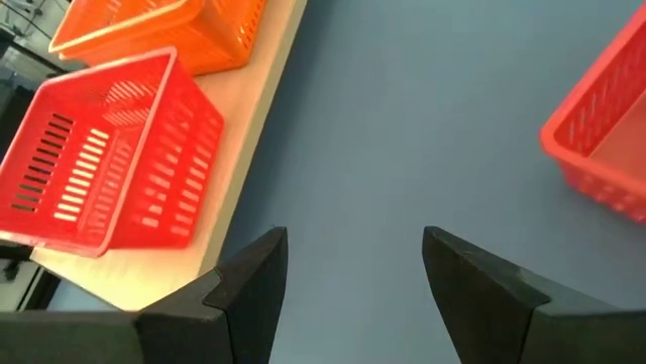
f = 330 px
In the comparison between the pinkish-red basket at <606, 131> and point <57, 80>, the closer to the camera is the pinkish-red basket at <606, 131>.
The pinkish-red basket at <606, 131> and point <221, 238> sit about 214mm from each other.
Point <202, 336> appears at a camera distance of 49mm.
